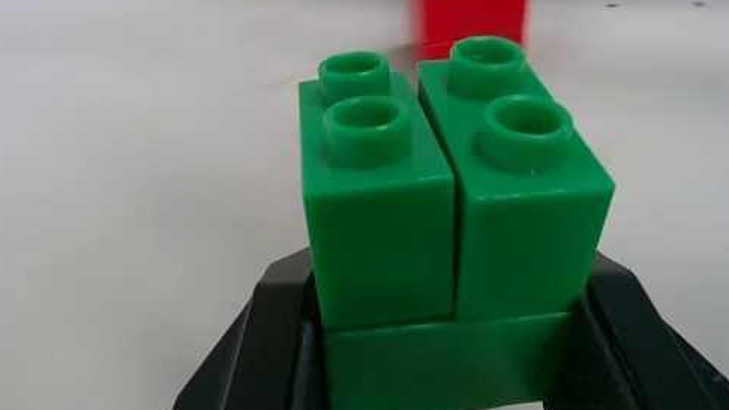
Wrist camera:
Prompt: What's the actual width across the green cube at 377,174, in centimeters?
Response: roughly 1.7 cm

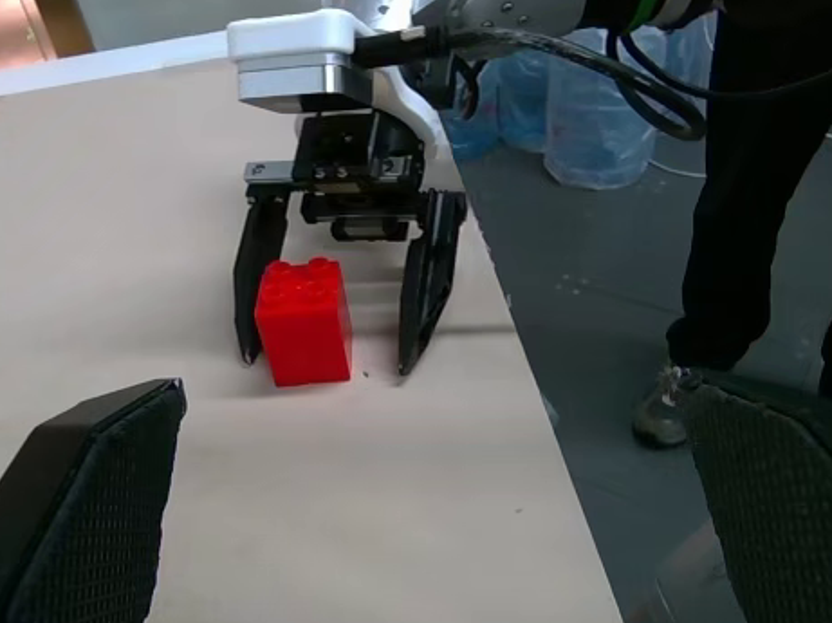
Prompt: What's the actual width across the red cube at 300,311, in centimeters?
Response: roughly 3.4 cm

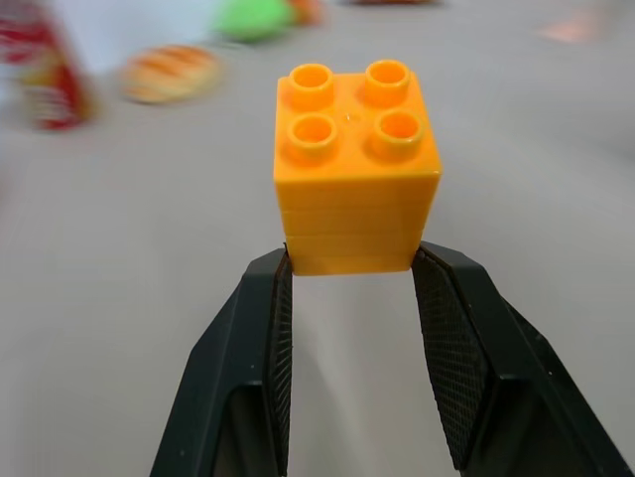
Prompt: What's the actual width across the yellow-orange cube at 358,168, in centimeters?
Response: roughly 3.3 cm

